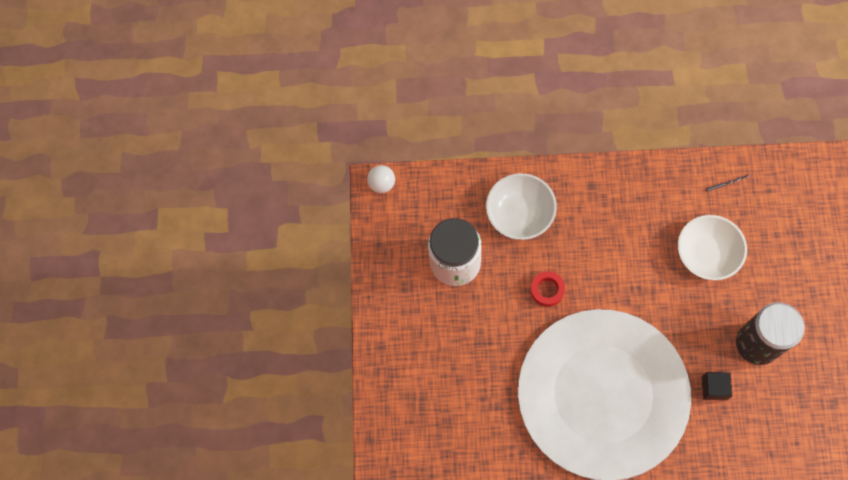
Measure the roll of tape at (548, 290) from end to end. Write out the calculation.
Actual size ~ 5.3 cm
Edges: (548, 271), (548, 306)
Size in the image = 306 - 271 = 35 px
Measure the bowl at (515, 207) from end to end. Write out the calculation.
Actual size ~ 10.5 cm
Edges: (487, 207), (555, 207)
Size in the image = 555 - 487 = 68 px
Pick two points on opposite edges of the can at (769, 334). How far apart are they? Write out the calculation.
Actual size ~ 6.2 cm
Edges: (755, 314), (783, 352)
Size in the image = sqrt((783 - 755)**2 + (352 - 314)**2) = 47 px
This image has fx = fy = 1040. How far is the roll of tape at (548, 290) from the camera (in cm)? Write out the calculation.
Distance = focal length * actual size / size in the image = 1040 * 5.3 / 35 = 157.5 cm
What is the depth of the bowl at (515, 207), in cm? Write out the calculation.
Distance = focal length * actual size / size in the image = 1040 * 10.5 / 68 = 160.6 cm
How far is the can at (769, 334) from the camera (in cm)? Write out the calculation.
Distance = focal length * actual size / size in the image = 1040 * 6.2 / 47 = 137.2 cm
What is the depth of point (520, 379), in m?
1.53
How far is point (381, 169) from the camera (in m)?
1.62
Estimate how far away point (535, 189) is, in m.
1.63
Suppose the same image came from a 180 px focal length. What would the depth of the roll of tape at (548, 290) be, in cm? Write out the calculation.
Distance = focal length * actual size / size in the image = 180 * 5.3 / 35 = 27.3 cm
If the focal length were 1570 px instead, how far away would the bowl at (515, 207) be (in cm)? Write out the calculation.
Distance = focal length * actual size / size in the image = 1570 * 10.5 / 68 = 242.4 cm
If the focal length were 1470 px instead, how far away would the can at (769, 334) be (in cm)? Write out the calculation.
Distance = focal length * actual size / size in the image = 1470 * 6.2 / 47 = 193.9 cm
